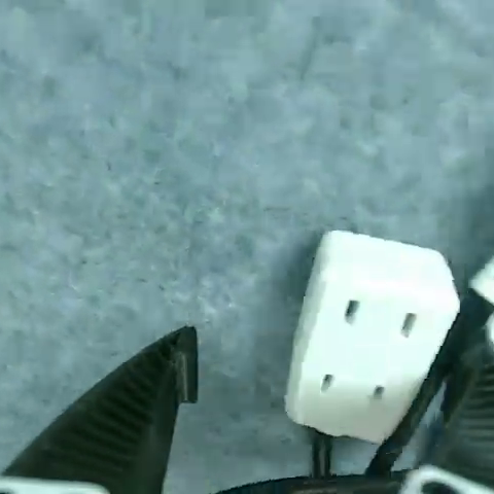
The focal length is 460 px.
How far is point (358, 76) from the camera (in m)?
0.097
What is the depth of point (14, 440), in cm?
16.2
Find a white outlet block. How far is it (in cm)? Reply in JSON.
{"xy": [371, 333], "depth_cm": 9.9}
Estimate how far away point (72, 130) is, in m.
0.113
